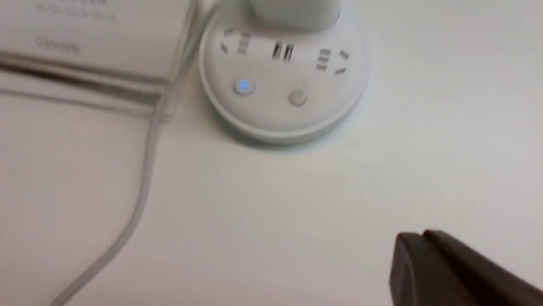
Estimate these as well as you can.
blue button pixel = x=243, y=86
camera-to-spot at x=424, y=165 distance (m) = 0.30
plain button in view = Yes
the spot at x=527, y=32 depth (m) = 0.32
